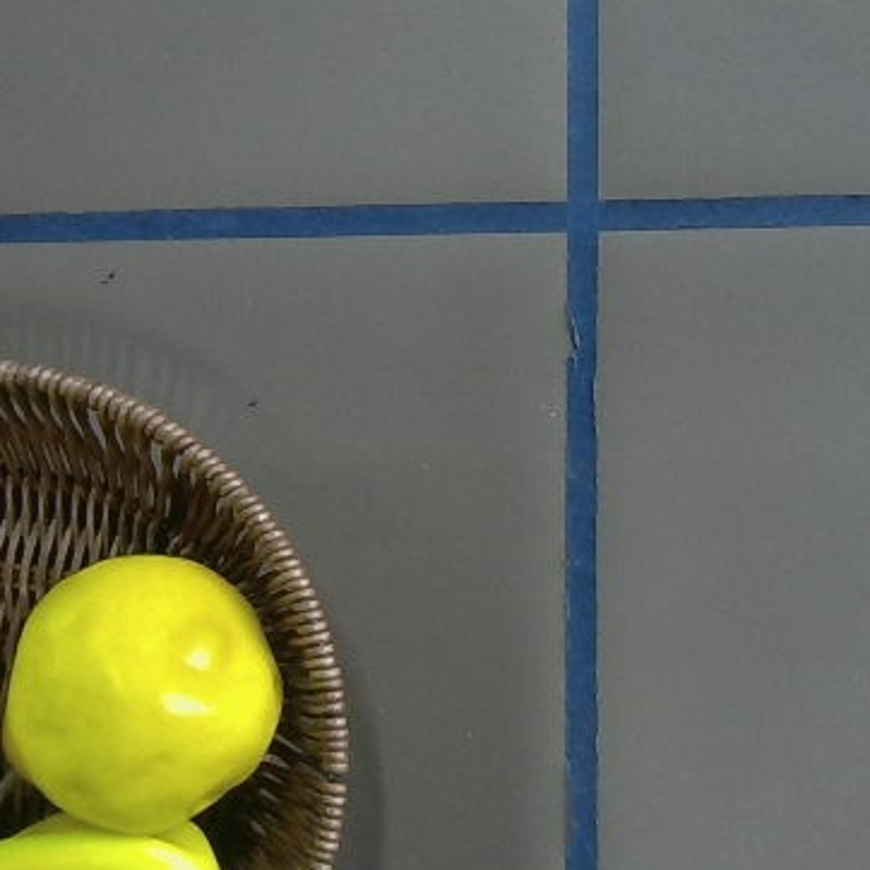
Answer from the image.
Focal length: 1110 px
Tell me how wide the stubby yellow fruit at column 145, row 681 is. It measures about 2.8 inches.
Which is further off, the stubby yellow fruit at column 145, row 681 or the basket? The basket is further away.
